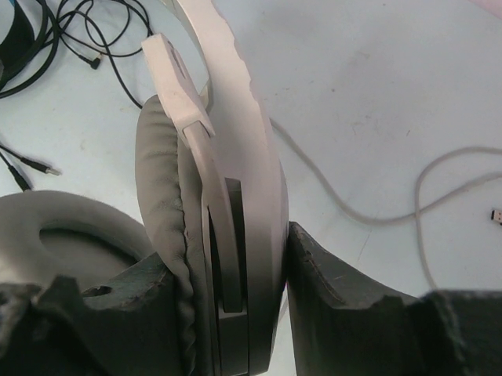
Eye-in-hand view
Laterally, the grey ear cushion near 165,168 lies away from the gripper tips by 2.3 centimetres left.
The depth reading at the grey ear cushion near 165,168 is 10.2 centimetres.
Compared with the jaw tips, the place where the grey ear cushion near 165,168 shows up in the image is higher.
